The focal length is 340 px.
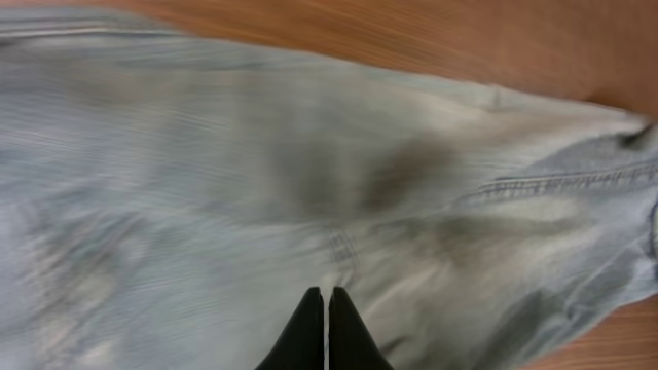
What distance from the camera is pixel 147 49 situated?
14.0 centimetres

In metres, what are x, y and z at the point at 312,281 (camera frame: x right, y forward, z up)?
(-0.010, 0.193, -0.055)

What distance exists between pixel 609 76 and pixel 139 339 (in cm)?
35.9

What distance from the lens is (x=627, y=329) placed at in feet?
1.117

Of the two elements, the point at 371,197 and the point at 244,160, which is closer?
the point at 244,160

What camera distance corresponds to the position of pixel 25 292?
0.142 metres

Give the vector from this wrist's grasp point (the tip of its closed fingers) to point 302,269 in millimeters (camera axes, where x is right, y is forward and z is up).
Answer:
(-14, 94, -14)

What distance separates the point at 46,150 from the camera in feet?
0.441

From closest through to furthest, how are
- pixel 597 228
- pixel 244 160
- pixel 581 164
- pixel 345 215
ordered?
pixel 244 160
pixel 345 215
pixel 581 164
pixel 597 228

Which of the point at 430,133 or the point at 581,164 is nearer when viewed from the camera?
the point at 430,133

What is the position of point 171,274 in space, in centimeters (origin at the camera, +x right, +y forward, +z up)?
(-7.8, 16.3, -4.4)

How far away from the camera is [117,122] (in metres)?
0.142

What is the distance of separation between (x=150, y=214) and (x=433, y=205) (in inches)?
6.35

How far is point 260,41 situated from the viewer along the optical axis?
156 millimetres

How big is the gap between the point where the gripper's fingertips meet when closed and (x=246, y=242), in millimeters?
89

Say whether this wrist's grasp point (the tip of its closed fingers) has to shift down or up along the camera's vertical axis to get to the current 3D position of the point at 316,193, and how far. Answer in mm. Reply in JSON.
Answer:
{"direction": "up", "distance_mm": 29}

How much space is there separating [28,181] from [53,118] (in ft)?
0.091

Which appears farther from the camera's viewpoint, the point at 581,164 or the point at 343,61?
the point at 581,164

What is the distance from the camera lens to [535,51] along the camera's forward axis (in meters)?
0.220

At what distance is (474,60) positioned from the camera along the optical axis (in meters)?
0.203

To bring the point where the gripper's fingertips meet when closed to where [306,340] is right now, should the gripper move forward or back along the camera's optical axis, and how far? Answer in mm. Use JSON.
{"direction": "back", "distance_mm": 31}

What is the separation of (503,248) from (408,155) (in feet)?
0.374

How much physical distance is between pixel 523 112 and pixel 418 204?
3.93 inches

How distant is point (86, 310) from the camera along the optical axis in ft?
0.499

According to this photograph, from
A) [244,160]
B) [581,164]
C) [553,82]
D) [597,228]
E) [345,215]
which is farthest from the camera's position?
[597,228]

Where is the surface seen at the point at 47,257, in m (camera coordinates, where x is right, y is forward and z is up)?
(-0.121, 0.142, -0.031)

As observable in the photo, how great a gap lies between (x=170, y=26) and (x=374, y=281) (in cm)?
17.4
